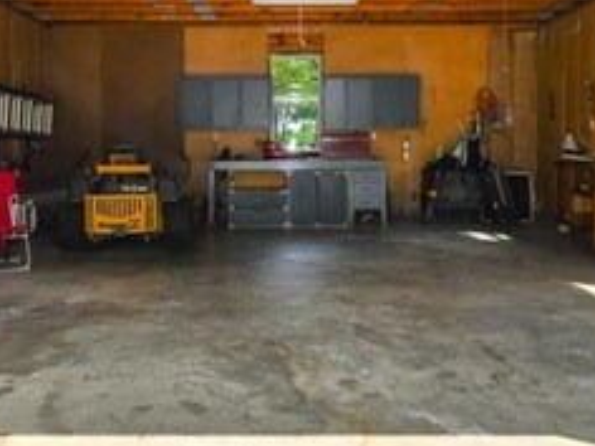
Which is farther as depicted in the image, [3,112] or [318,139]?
[318,139]

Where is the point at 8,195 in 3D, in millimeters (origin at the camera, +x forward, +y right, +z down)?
(6401, -2743, -294)

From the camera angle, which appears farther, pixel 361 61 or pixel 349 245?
pixel 361 61

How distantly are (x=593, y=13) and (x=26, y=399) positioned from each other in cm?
808

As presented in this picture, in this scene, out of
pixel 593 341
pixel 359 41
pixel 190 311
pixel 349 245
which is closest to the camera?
pixel 593 341

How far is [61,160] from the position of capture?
10343 millimetres

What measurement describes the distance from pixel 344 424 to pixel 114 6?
293 inches

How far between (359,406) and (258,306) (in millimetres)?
1933

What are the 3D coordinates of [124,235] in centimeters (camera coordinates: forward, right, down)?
(753, -192, 10)

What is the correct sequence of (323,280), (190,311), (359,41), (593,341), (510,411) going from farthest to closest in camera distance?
(359,41)
(323,280)
(190,311)
(593,341)
(510,411)

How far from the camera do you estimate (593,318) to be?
14.9 ft

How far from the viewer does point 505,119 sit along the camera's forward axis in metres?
10.6

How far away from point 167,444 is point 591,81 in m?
7.78

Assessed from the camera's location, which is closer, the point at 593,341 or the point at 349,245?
the point at 593,341

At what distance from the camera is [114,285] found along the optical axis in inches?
222

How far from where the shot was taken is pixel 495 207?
9.95m

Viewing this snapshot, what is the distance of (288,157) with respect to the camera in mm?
10064

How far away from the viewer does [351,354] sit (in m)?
3.84

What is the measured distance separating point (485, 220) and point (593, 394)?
22.9ft

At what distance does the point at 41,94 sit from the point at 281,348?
7.38 m

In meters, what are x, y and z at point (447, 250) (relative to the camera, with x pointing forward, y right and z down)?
(7.37, 1.62, 0.26)

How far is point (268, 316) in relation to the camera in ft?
15.2

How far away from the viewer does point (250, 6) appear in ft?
29.3
